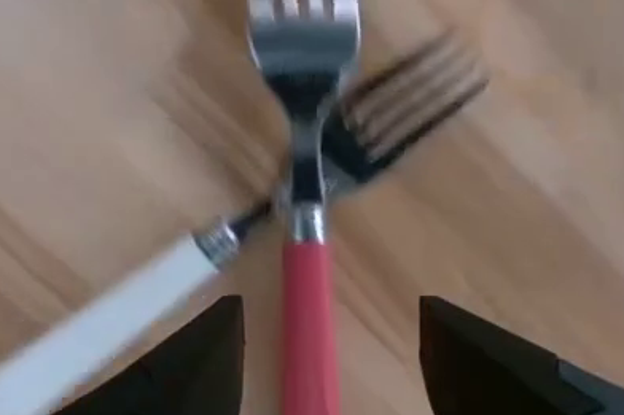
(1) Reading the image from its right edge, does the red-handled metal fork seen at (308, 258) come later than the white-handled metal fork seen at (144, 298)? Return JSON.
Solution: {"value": "no"}
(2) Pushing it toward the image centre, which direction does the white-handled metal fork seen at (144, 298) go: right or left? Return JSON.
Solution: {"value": "right"}
